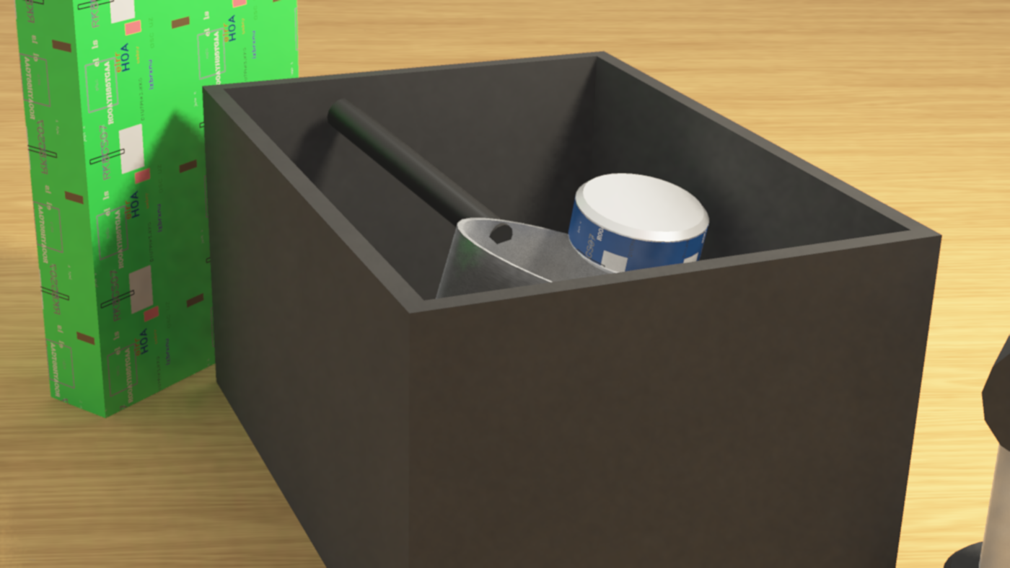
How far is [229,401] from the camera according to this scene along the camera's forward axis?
113.5cm

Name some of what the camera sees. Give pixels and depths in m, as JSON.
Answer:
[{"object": "can", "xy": [636, 223], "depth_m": 0.989}]

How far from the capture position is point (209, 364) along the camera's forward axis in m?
1.19

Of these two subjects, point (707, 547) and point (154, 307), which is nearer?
point (707, 547)

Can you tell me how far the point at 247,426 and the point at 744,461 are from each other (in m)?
0.38

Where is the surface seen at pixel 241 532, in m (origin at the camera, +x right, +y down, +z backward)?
(-0.159, 0.150, -0.980)

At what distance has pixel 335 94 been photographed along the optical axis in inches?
43.69

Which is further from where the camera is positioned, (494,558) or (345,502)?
(345,502)

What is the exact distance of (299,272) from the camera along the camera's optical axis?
3.002ft

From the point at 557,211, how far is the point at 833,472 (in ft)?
1.28

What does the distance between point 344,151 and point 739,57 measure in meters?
1.03

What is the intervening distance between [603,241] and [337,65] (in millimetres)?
1037

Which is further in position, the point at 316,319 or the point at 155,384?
the point at 155,384

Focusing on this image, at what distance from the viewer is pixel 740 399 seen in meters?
0.84

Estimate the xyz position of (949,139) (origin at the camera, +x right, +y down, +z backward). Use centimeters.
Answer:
(48.1, -15.7, -175.3)

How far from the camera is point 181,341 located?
1156mm

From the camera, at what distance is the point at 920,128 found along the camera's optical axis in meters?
1.79

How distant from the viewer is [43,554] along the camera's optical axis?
37.45 inches
